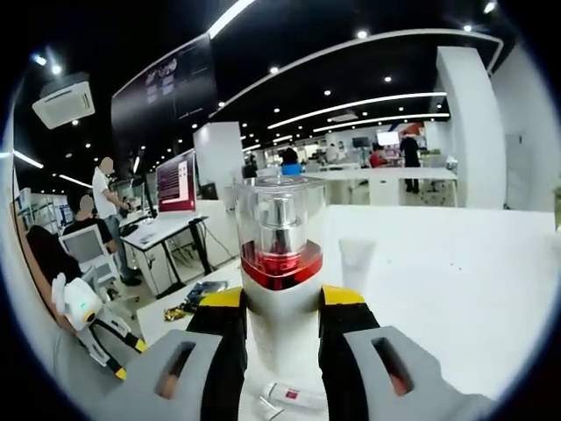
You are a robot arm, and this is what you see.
Pixel (159, 325) or pixel (347, 127), farther from camera? Answer in JSON.
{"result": "pixel (347, 127)"}
Is pixel (209, 76) nearer to the camera than pixel (386, 140), or the other way round? Answer in JSON.
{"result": "pixel (209, 76)"}
How far from the camera would you say pixel (303, 284) is in inches? Roughly is fine. Answer in JSON.
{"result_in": 3}
